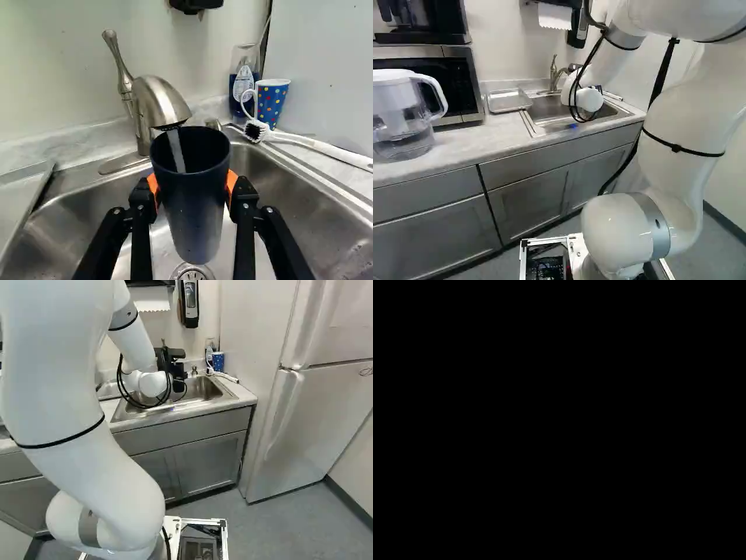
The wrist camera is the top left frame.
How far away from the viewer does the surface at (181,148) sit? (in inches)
6.1 in
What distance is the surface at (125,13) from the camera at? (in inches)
12.5 in
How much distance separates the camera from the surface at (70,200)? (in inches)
12.1 in
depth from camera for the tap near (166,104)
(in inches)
5.6 in
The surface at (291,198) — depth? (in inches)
12.4 in
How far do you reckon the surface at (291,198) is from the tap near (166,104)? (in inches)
13.6 in
